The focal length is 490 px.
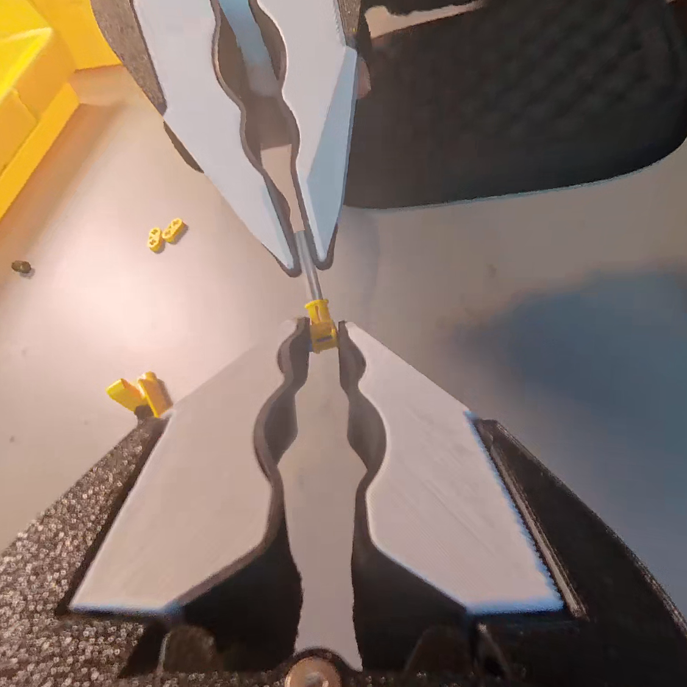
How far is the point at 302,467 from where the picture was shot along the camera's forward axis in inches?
7.77

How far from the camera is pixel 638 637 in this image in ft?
0.196

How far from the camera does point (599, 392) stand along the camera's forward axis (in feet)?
0.603

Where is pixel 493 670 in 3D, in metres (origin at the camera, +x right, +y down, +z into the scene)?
(0.018, 0.041, 0.058)

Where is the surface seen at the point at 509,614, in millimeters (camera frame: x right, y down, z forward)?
(21, 35, 62)

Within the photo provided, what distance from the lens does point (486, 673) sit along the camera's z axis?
0.059 m

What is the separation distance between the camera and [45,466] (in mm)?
229

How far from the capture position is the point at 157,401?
0.221 m

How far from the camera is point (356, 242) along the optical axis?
25.2cm

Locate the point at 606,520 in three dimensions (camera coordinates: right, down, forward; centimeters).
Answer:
(8.6, 6.0, 16.1)

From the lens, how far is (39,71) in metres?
0.343

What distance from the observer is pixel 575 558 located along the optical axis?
2.73 inches
